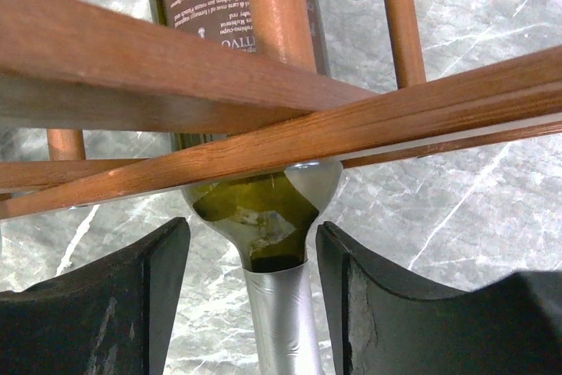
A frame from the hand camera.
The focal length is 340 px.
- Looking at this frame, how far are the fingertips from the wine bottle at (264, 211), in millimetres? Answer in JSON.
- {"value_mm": 30}
